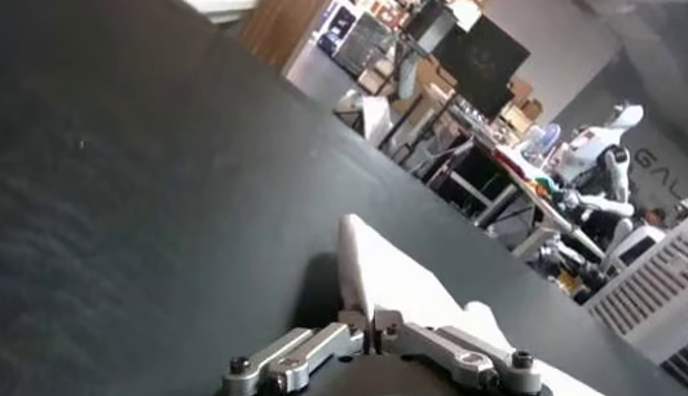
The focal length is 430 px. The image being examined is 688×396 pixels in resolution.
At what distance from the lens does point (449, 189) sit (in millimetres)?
4174

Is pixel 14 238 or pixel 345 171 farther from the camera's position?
pixel 345 171

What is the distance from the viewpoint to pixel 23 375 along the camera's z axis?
13.0 centimetres

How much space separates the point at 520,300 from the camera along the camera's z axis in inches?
19.62

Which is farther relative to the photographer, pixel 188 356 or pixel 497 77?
pixel 497 77

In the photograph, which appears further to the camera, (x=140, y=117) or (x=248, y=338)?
(x=140, y=117)

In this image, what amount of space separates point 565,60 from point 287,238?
7.416 meters

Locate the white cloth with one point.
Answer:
[417,293]

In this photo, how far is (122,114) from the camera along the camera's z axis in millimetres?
267

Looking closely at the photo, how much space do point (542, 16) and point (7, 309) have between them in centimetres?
755.8

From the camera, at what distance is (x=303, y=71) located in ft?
14.890

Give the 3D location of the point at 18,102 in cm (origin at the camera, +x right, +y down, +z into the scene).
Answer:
(-16.3, -4.8, 21.7)

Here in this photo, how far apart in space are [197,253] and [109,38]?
22.0 centimetres

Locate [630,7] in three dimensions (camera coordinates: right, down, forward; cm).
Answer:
(403.4, -267.8, 596.3)

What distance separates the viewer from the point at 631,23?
6.036 m

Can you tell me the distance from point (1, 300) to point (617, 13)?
7.666 metres

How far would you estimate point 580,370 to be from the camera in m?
0.450

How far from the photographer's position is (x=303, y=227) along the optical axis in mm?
306
